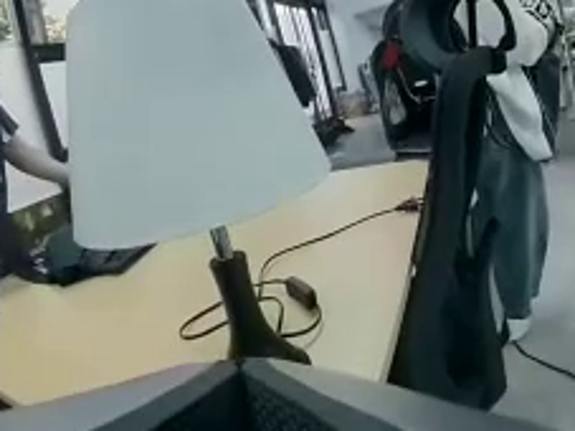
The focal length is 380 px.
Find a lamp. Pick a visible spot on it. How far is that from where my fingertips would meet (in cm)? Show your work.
Where the fingertips would meet: at (218, 354), depth ≈ 10.7 cm
Lamp: at (188, 130), depth ≈ 22.1 cm
Forward = object depth - fingertip depth = 22.1 - 10.7 = 11.4 cm
Right of the fingertips ≈ -2.4 cm
Down from the fingertips ≈ -7.9 cm
Total distance = sqrt(forward^2 + right^2 + down^2) = sqrt(11.4^2 + (-2.4)^2 + (-7.9)^2) = 14.1 cm
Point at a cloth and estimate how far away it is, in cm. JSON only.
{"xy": [515, 95], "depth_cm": 84.2}
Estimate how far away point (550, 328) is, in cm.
111.6
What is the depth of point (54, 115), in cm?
274.8
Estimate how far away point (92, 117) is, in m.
0.233
